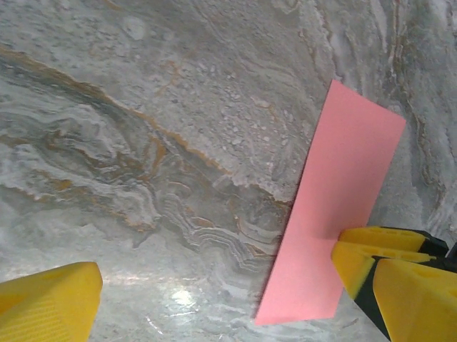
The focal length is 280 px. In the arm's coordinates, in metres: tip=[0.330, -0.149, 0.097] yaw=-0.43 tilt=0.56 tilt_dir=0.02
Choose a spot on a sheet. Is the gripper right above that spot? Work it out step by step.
Sheet: pixel (335, 206)
Going straight down, the gripper lands at: (165, 205)
Offset right in the image ~ 0.143 m
Offset up in the image ~ -0.026 m
Image right, in the arm's axes = (cos(yaw), sin(yaw)) = (cos(-0.43), sin(-0.43)) = (0.909, -0.417)
Image up, in the arm's axes = (-sin(yaw), cos(yaw)) = (0.417, 0.909)
Move = offset right * image right + offset up * image up = 0.143 * (0.909, -0.417) + (-0.026) * (0.417, 0.909) = (0.119, -0.083) m
New position = tip + move = (0.330, -0.149) + (0.119, -0.083) = (0.449, -0.232) m
Distance to move = sqrt(0.119**2 + (-0.083)**2) = 0.145 m
Lined up (within 0.02 m)? 0.145 >= 0.02, so no
